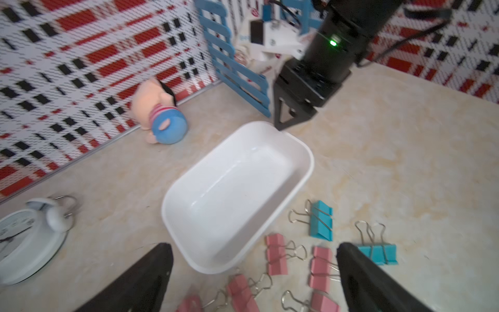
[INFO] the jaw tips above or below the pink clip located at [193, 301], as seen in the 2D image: Above
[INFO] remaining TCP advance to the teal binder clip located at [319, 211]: 149 millimetres
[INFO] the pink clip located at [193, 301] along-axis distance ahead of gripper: 68 millimetres
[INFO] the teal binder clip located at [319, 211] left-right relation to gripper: Right
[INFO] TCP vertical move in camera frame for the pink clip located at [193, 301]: Down
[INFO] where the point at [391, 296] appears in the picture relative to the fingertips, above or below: Below
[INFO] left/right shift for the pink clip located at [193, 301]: Left: 82 millimetres
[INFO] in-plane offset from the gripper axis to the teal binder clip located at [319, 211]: Right: 108 millimetres / down: 115 millimetres
